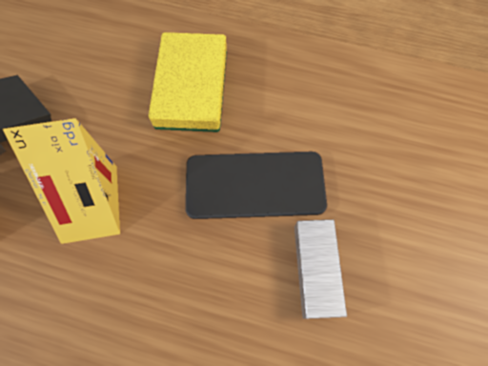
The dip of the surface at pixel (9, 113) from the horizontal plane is 26°.
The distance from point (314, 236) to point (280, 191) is 5.9 cm.
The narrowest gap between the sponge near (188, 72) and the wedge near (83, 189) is 5.8 cm.
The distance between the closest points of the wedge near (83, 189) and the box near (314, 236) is 17.2 cm.
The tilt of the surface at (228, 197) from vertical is 90°.
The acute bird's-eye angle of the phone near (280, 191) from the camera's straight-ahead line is 89°.
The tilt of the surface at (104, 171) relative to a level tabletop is 90°.
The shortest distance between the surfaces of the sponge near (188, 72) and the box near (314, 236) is 13.1 cm.
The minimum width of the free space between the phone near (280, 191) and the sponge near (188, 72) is 2.9 cm.
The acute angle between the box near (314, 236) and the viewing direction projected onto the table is 2°.
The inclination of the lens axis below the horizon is 70°.
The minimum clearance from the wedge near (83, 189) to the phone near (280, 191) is 6.7 cm.
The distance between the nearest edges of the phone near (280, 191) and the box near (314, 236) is 1.1 cm.
